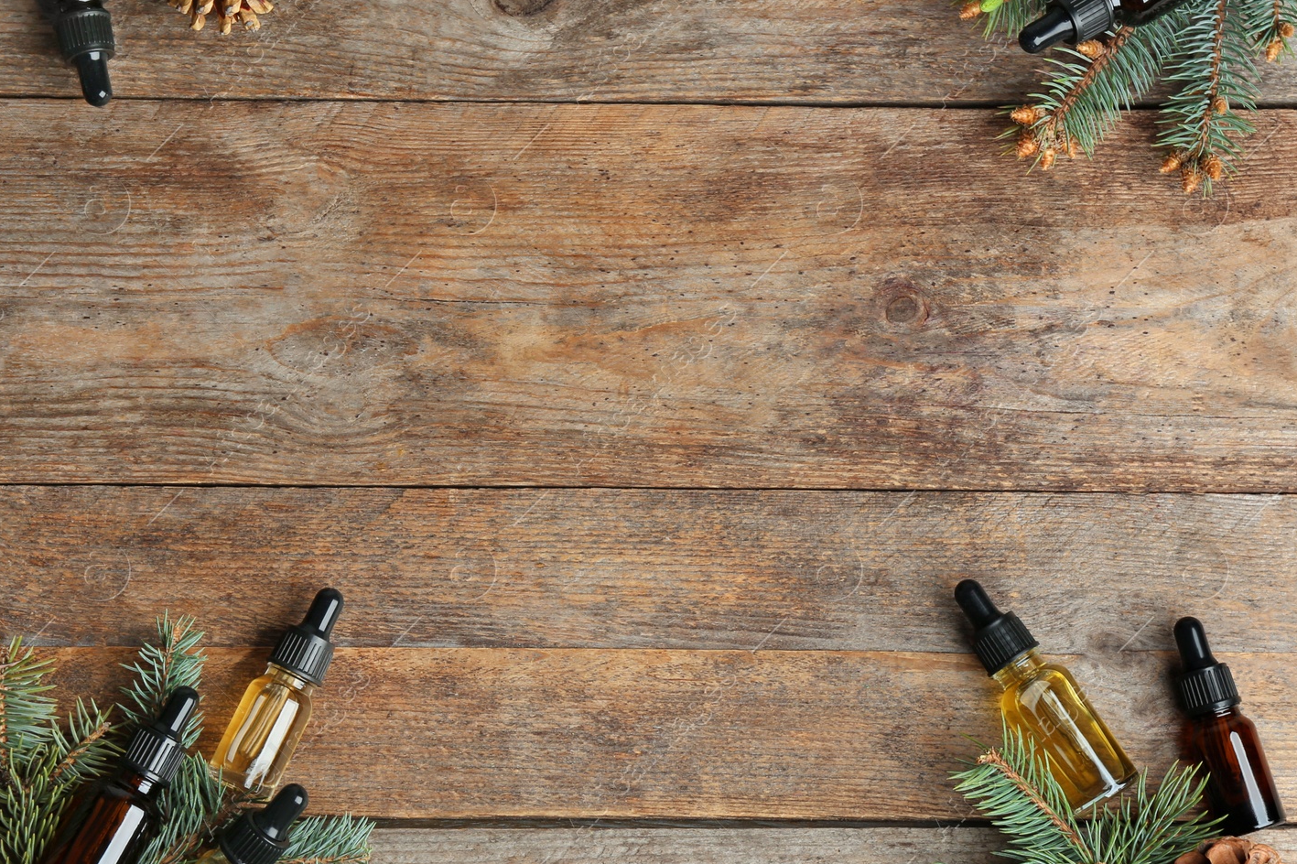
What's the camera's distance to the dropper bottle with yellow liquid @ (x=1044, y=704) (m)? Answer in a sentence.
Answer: The dropper bottle with yellow liquid @ (x=1044, y=704) is at a depth of 0.603 meters.
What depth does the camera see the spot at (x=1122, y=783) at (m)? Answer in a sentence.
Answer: Looking through the camera, the spot at (x=1122, y=783) is about 0.594 meters away.
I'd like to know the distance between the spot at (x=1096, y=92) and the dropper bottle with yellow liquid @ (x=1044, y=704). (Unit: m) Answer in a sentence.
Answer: The distance separating the spot at (x=1096, y=92) and the dropper bottle with yellow liquid @ (x=1044, y=704) is roughly 0.239 meters.
